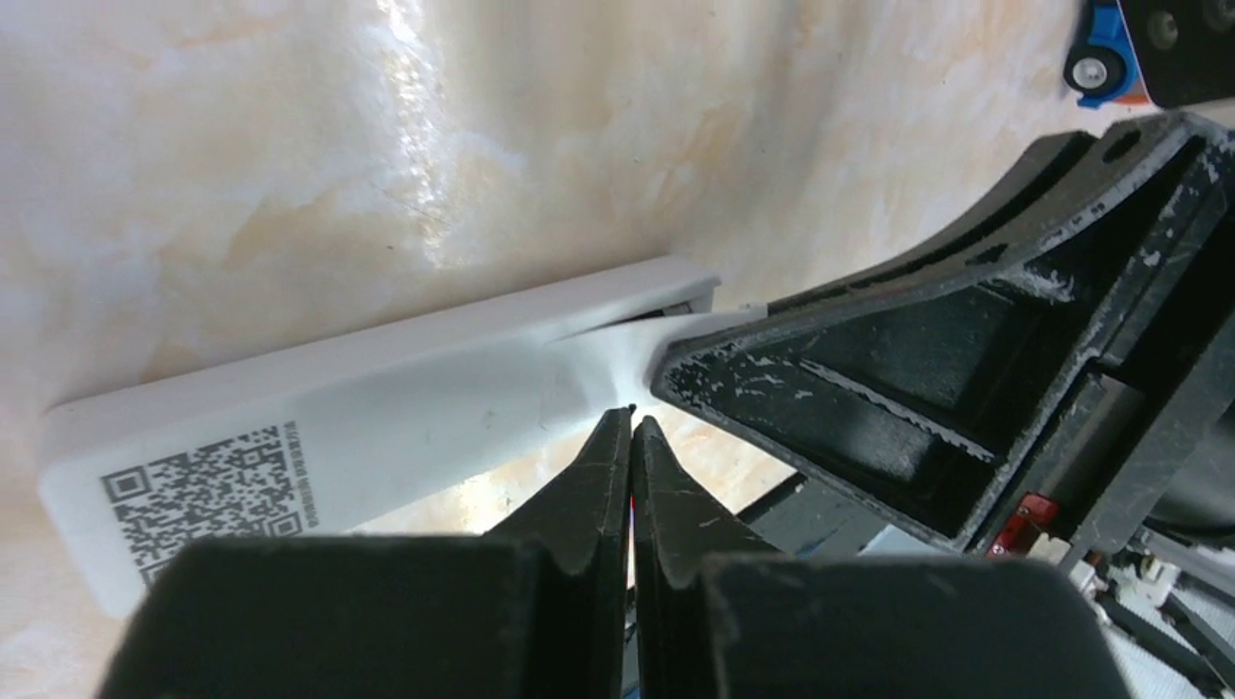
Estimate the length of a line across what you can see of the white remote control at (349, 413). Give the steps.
Physical span ~ 14.3 cm
Edge pixels: (55, 525), (713, 276)
Span in the image = sqrt((713 - 55)**2 + (525 - 276)**2) = 704 px
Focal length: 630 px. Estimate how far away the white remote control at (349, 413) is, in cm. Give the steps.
Depth = focal length * physical span / span in the image = 630 * 14.3 / 704 = 12.8 cm
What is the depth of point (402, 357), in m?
0.124
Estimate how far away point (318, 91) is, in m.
0.111
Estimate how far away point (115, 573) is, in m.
0.102
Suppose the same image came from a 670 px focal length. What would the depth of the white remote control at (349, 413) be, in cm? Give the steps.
Depth = focal length * physical span / span in the image = 670 * 14.3 / 704 = 13.6 cm
